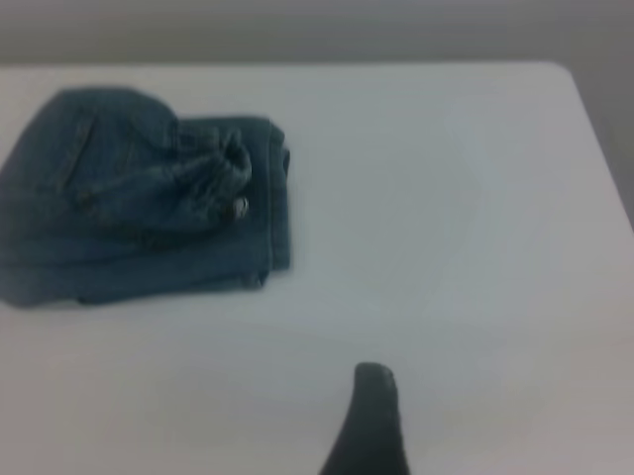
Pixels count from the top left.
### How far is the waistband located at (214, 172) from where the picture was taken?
52.7 centimeters

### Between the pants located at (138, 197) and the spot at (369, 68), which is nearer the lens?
the pants located at (138, 197)

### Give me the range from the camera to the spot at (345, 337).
51.4 centimeters

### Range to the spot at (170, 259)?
53.5 centimeters

